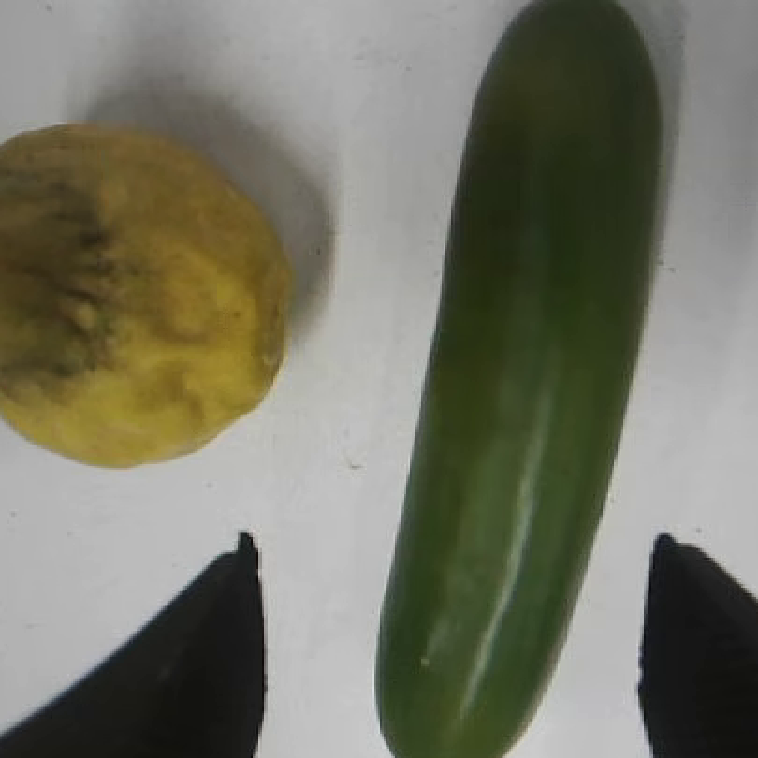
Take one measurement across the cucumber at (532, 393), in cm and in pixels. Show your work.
Real size ≈ 4.1 cm
Edge pixels: (427, 375), (624, 410)
Size in pixels = √((624 - 427)² + (410 - 375)²) = 200 px
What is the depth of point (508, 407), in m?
0.178
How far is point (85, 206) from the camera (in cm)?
16.9
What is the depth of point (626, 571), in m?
0.225
